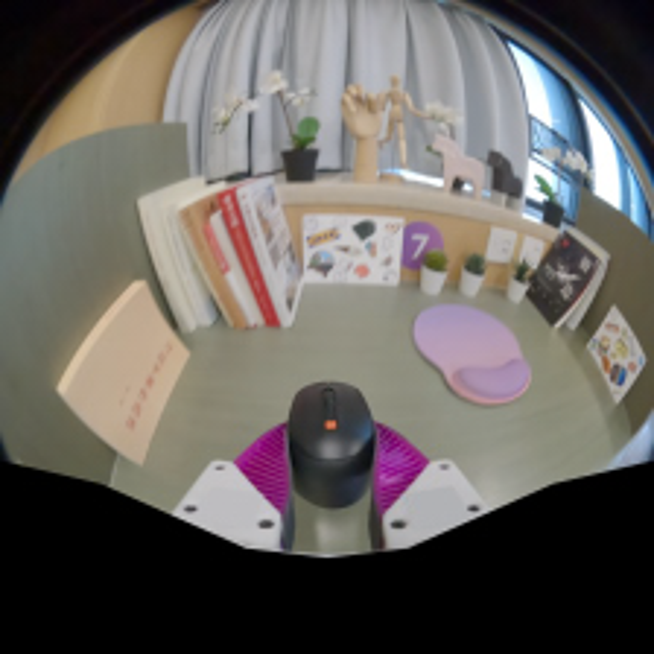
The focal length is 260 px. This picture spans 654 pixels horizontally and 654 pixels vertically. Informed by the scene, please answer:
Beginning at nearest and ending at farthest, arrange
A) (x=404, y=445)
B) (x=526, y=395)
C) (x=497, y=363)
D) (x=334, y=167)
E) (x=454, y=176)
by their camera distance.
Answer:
(x=404, y=445), (x=526, y=395), (x=497, y=363), (x=454, y=176), (x=334, y=167)

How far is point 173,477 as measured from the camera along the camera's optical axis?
0.225 m

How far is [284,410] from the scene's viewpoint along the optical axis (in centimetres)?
31.7

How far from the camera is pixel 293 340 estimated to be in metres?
0.422

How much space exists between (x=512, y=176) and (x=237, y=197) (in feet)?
2.192

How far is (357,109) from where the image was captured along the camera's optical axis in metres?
0.384

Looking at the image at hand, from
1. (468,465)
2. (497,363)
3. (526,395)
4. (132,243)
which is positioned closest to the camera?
(468,465)

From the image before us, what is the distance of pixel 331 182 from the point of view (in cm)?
48.8

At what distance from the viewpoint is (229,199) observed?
0.305 meters

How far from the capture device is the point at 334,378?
35.9 centimetres

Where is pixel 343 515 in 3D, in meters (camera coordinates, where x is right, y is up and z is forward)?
(0.016, -0.196, 0.210)

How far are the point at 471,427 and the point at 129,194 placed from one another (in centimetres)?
59.1

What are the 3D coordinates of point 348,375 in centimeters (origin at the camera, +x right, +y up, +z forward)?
(3.1, -7.1, 36.4)

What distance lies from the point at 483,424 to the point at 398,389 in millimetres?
137

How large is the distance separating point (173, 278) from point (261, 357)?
20.3 cm

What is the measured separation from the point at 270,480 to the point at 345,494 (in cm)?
6.2

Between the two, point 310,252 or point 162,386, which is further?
point 310,252

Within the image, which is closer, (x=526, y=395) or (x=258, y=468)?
(x=258, y=468)

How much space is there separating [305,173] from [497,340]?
0.523 meters

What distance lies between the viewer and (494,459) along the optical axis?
24.0cm

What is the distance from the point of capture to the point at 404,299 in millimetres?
518

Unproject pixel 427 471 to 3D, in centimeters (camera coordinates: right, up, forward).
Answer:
(4.3, -6.3, 9.1)

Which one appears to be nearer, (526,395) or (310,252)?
(526,395)
